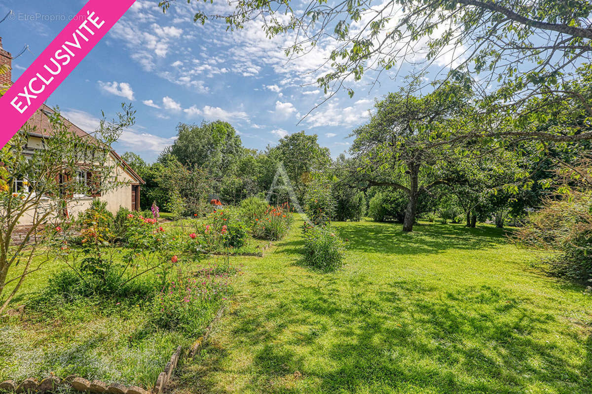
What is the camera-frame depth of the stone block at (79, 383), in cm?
192.7
